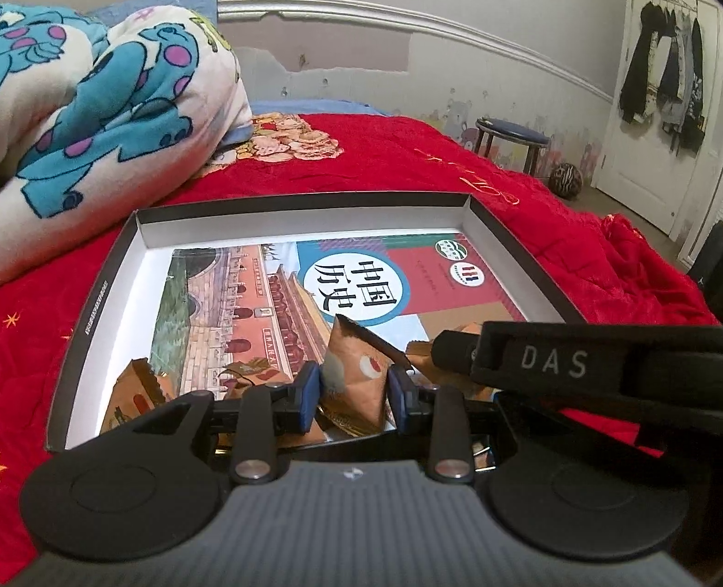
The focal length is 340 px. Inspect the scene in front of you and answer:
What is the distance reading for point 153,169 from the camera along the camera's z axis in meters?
0.290

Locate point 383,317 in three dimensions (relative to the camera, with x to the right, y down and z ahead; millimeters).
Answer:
(15, 16, 231)

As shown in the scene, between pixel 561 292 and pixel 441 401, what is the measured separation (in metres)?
0.180

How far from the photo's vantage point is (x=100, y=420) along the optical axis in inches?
5.70

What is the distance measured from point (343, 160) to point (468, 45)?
4.058 ft

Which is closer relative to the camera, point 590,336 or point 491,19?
point 590,336

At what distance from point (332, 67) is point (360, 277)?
3.536 feet

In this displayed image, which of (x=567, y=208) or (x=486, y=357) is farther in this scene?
(x=567, y=208)

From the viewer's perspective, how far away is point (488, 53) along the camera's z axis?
1.212 metres

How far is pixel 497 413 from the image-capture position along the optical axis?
0.086 metres

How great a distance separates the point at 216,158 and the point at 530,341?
0.492m

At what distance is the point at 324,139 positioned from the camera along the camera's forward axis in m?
0.521

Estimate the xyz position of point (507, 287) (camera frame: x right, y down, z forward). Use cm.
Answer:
(12.2, -0.4, 26.8)

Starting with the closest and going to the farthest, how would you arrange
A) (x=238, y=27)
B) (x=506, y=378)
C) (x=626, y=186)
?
(x=506, y=378), (x=238, y=27), (x=626, y=186)

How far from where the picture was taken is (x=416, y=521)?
4.6 cm

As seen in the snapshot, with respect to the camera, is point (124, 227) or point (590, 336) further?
point (124, 227)

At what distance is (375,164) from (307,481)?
0.447 meters

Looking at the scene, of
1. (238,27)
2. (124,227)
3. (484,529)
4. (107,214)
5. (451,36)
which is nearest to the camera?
(484,529)

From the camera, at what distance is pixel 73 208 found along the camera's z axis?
0.771 ft

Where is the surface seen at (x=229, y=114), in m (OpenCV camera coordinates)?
(-0.193, -0.263, 0.427)

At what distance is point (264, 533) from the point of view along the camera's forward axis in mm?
43

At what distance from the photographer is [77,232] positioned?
25.1 centimetres

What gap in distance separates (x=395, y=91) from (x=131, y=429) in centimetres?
138.5
